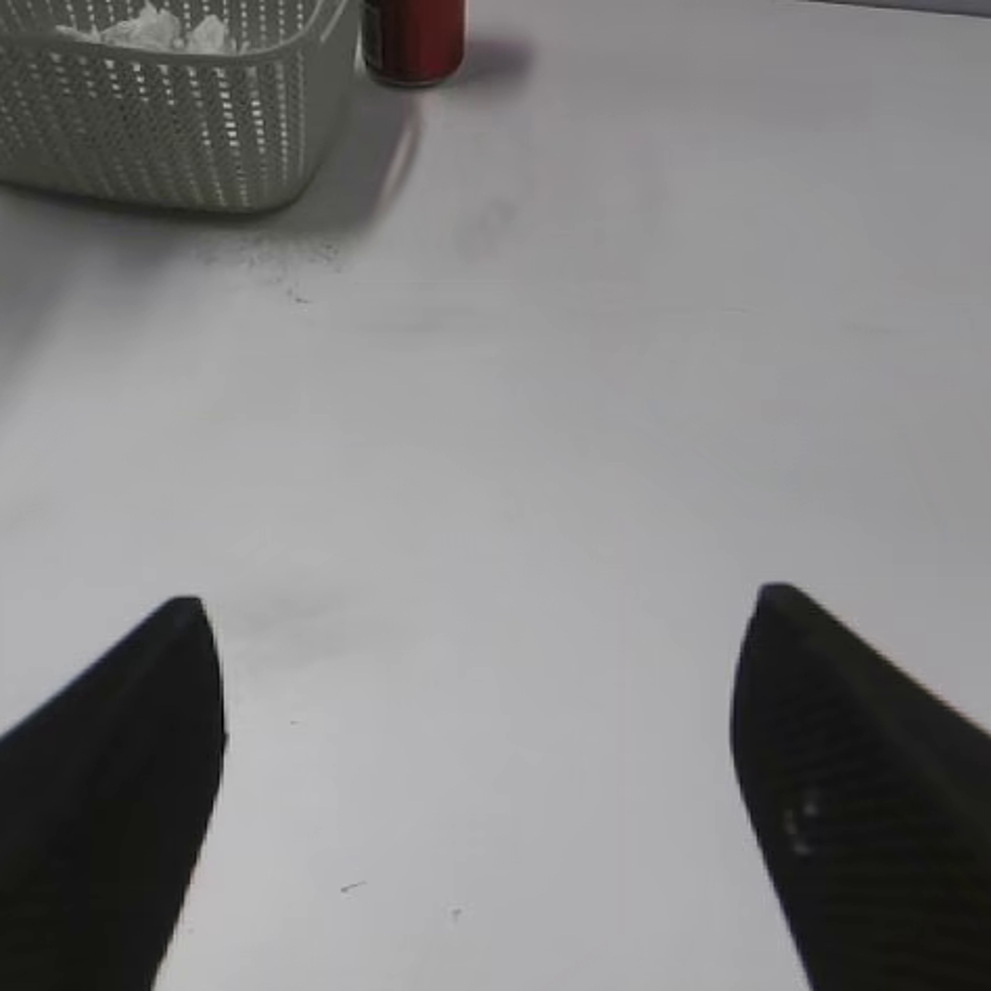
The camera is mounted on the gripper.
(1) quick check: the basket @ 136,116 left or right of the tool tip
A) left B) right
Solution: A
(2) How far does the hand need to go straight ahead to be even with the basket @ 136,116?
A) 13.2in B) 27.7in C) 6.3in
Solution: A
